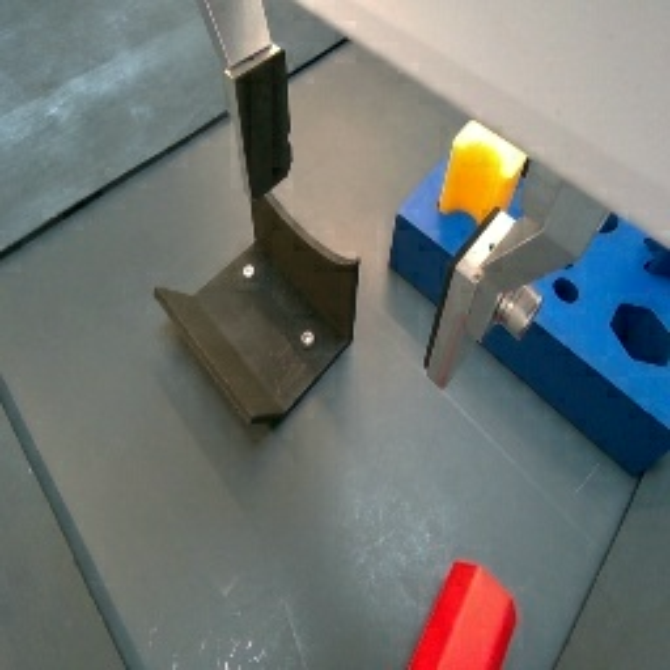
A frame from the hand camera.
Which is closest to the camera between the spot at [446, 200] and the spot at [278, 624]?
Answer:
That's the spot at [278, 624].
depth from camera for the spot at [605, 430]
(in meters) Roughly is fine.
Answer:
0.29 m, roughly.
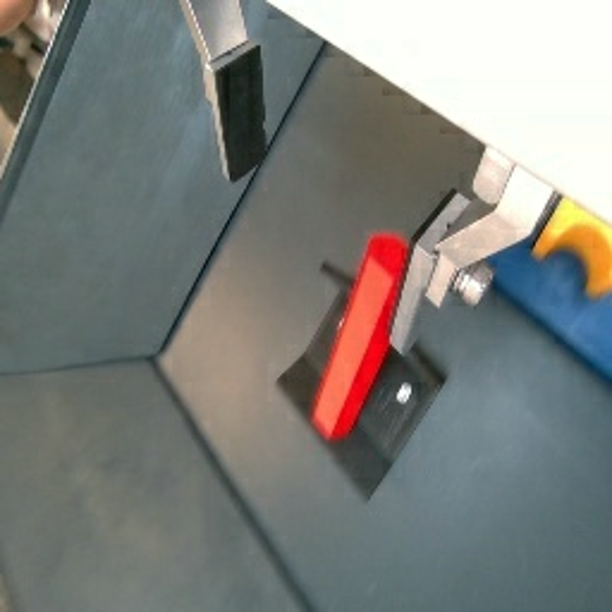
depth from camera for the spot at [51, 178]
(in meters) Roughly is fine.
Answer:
0.40 m, roughly.
